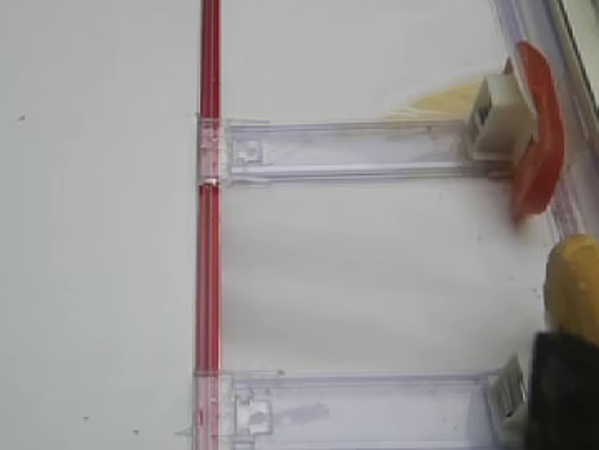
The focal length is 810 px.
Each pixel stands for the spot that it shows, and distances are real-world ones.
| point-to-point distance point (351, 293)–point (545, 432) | 25.1 cm |
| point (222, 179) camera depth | 40.0 cm |
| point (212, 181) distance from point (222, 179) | 0.5 cm |
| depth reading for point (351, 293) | 36.8 cm |
